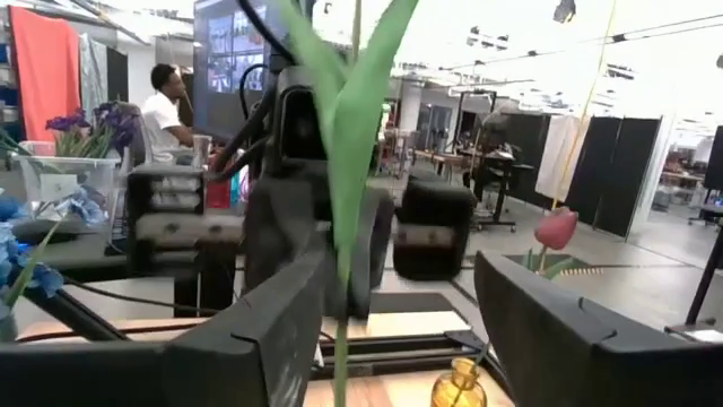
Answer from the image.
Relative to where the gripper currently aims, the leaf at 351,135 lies 2 cm to the left and 3 cm up.
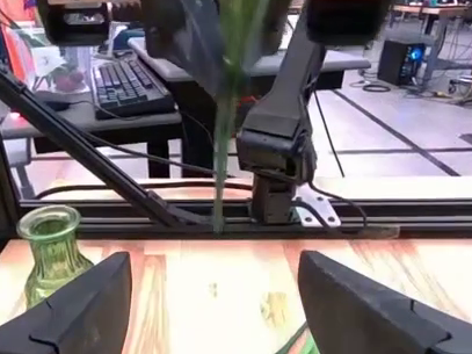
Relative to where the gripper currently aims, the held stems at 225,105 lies 1 cm to the right and 4 cm up.
